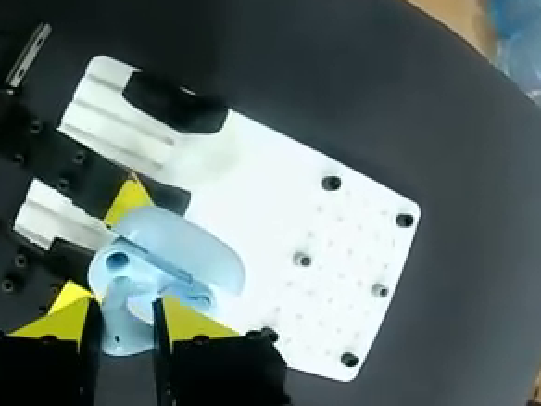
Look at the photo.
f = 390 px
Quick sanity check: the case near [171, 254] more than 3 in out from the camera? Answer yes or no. yes
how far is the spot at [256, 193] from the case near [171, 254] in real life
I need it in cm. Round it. Around 16 cm.
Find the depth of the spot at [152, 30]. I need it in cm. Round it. Roughly 27 cm from the viewpoint.
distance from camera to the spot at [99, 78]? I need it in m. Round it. It's 0.24 m away.
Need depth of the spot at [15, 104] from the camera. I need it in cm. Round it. That's 12 cm.
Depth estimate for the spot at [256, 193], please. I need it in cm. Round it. I'd say 28 cm.
